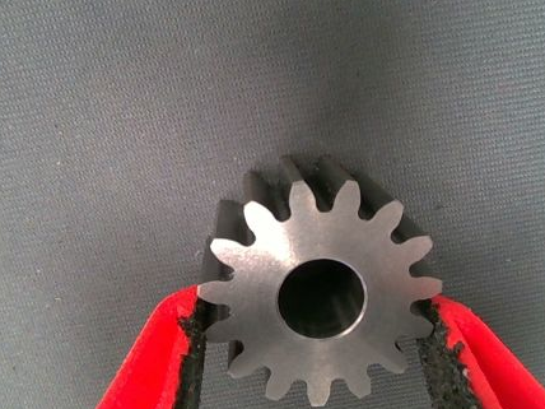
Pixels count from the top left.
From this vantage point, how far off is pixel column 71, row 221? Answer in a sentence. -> The distance between the camera and pixel column 71, row 221 comes out to 10.2 cm.
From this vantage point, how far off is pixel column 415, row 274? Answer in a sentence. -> The distance between the camera and pixel column 415, row 274 comes out to 8.8 cm.
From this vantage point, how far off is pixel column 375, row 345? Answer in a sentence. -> The distance between the camera and pixel column 375, row 345 comes out to 8.9 cm.
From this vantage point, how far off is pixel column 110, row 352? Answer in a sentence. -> The distance between the camera and pixel column 110, row 352 comes out to 11.1 cm.
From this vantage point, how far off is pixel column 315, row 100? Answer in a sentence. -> The distance between the camera and pixel column 315, row 100 comes out to 9.9 cm.
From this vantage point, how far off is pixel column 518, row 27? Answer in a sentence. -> The distance between the camera and pixel column 518, row 27 comes out to 9.8 cm.
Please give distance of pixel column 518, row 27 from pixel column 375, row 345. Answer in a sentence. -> Measured in 3D, the distance from pixel column 518, row 27 to pixel column 375, row 345 is 6.9 cm.
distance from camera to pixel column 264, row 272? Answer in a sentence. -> From the viewpoint of this photo, pixel column 264, row 272 is 8.4 cm away.
